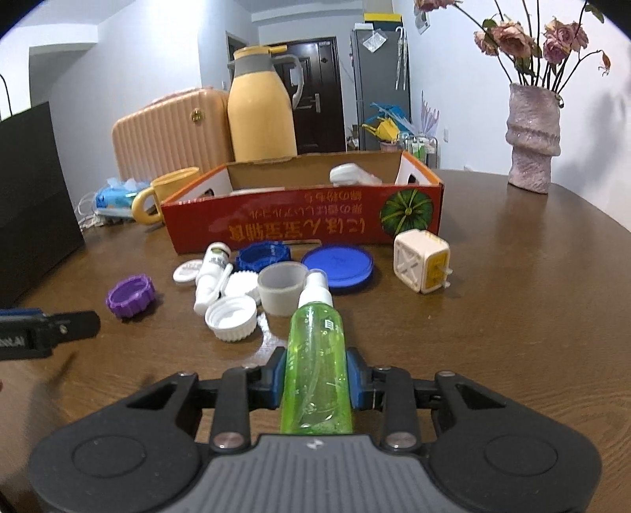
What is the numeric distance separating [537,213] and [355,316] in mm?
409

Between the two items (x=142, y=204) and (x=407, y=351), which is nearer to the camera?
(x=407, y=351)

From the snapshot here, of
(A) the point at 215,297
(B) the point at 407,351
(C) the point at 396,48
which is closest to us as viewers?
(B) the point at 407,351

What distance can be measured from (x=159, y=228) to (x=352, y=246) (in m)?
0.35

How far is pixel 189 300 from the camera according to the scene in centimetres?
26.4

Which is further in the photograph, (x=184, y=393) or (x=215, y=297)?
(x=215, y=297)

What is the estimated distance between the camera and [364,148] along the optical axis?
2891 millimetres

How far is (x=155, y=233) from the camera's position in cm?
43.5

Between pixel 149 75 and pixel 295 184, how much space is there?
2.97m

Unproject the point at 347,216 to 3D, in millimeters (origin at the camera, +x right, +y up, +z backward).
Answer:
(32, 71, -300)

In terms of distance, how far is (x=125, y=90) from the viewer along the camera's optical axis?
2104 mm

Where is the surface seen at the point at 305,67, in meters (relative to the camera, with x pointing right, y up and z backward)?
(-0.170, 3.333, -3.600)

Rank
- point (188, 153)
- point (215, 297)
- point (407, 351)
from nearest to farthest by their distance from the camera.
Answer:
point (407, 351) → point (215, 297) → point (188, 153)

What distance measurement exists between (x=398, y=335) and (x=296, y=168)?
15.05 inches

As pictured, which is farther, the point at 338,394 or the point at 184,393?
the point at 338,394

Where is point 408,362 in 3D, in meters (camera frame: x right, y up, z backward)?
(0.060, -0.050, -0.183)

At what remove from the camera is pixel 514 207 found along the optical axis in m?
0.41

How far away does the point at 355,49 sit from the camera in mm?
2213

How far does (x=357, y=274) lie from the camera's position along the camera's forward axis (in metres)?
0.25

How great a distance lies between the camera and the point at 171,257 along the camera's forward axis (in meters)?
0.35

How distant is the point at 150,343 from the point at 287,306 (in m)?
0.12

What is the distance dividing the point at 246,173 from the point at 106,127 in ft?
10.87

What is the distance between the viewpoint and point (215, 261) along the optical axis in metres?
0.27
